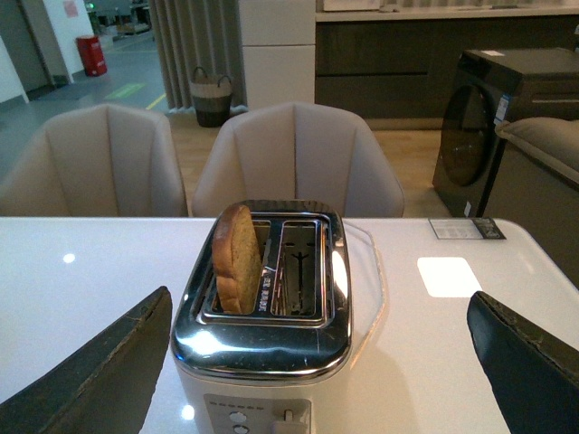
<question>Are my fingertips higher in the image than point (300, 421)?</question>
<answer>yes</answer>
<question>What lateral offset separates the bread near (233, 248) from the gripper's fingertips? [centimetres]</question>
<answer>6 to the left</answer>
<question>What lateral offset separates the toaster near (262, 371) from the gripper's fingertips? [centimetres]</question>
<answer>3 to the left</answer>
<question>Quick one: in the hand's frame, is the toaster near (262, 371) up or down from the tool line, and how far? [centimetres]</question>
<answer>15 down</answer>
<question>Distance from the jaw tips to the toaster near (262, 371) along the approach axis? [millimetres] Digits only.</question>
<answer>95</answer>
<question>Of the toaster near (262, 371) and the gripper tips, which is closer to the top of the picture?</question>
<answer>the gripper tips</answer>
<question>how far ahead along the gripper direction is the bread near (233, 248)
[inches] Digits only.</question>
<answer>8</answer>
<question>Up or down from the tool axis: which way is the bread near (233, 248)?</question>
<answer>down</answer>
